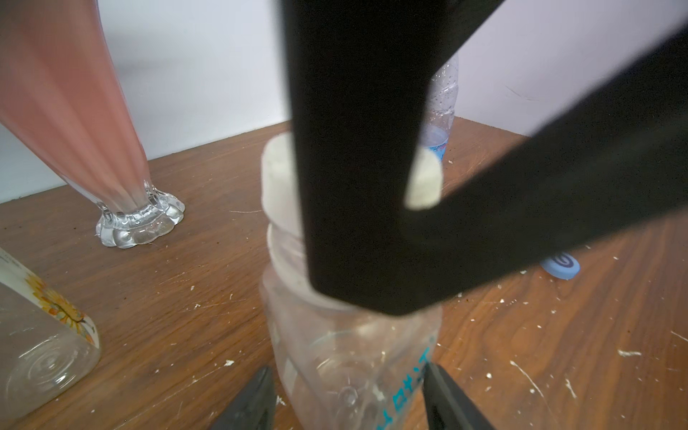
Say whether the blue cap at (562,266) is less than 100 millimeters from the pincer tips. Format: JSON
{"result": false}

